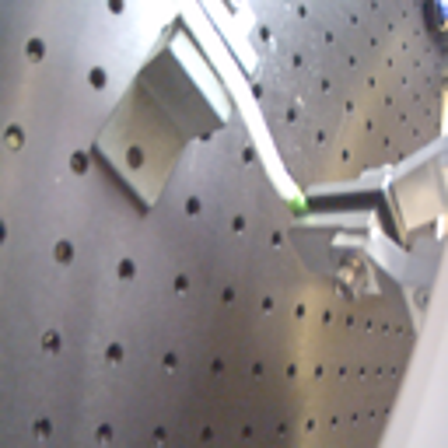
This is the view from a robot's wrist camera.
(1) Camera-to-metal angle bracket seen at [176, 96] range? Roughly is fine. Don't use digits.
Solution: five inches
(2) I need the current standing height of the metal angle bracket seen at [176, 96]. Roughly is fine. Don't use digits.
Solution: one inch
